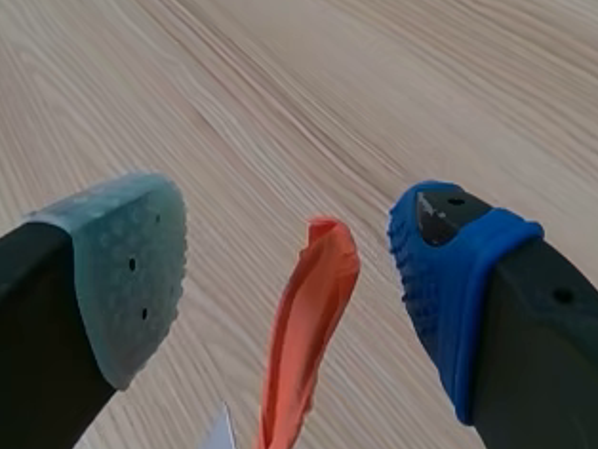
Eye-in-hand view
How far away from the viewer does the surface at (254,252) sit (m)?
0.343 meters.
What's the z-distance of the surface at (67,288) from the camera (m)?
0.085 meters.
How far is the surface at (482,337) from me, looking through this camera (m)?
0.088 meters.
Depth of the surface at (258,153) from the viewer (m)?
0.386 meters.
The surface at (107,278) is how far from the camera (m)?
0.091 meters.
